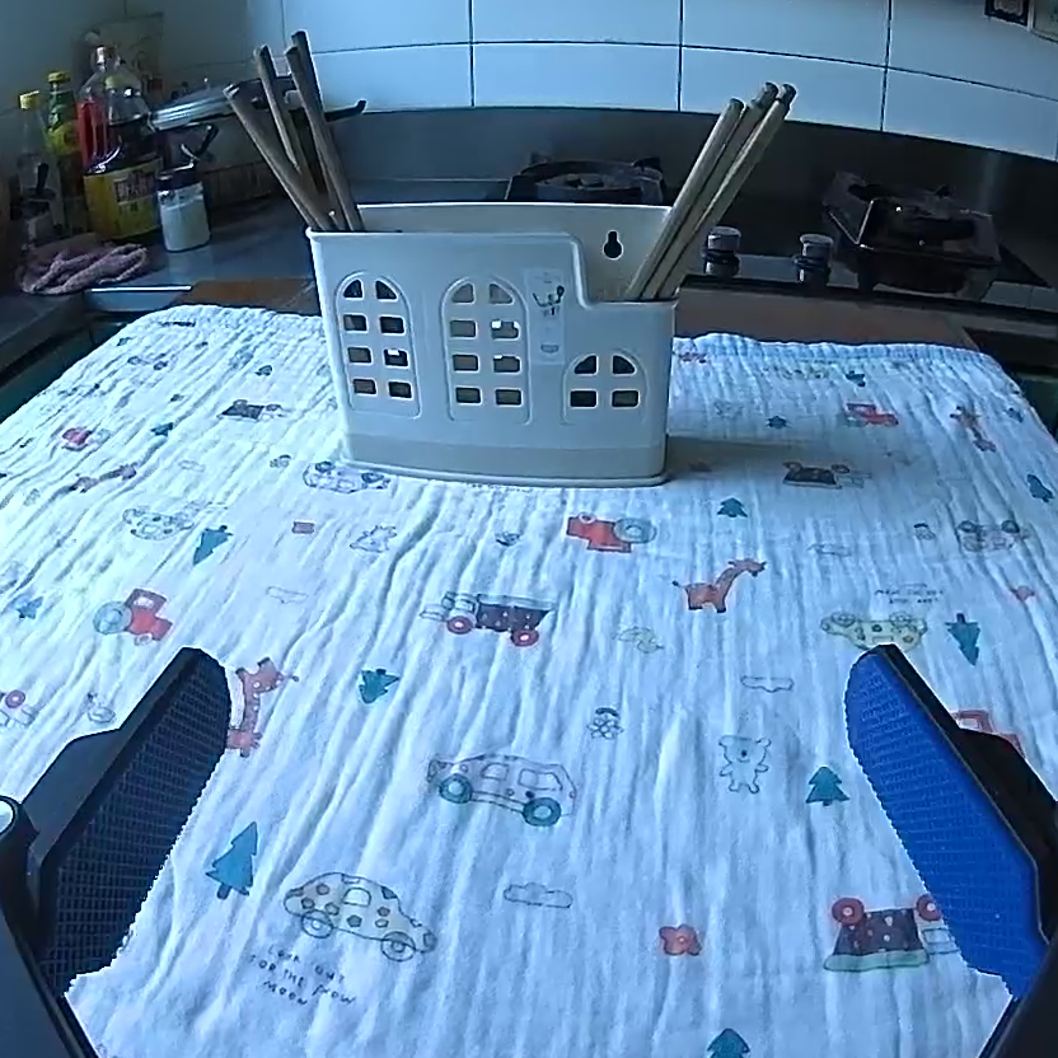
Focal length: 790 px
Is the white utensil holder at x=481, y=338 thinner than 0.1 m across?

No

What depth direction, closer to the camera or farther from it, takes the white utensil holder at x=481, y=338 to the patterned cloth at x=537, y=900?

closer

If someone slid the patterned cloth at x=537, y=900 over to the white utensil holder at x=481, y=338, would it travel up or down in the frame?

up

